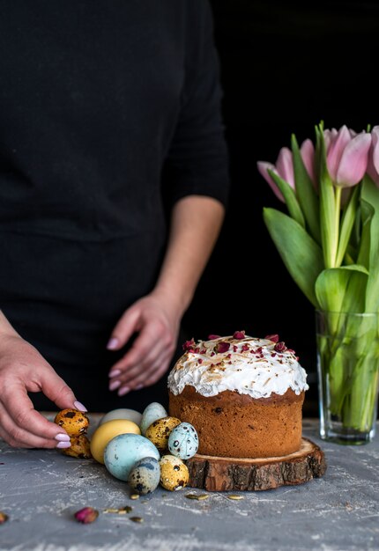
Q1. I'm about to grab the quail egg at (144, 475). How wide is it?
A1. 3 cm.

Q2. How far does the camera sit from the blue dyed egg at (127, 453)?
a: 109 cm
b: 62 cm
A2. a

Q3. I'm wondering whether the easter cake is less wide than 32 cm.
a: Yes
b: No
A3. a

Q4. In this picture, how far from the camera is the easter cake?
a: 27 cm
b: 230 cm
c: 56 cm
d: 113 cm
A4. d

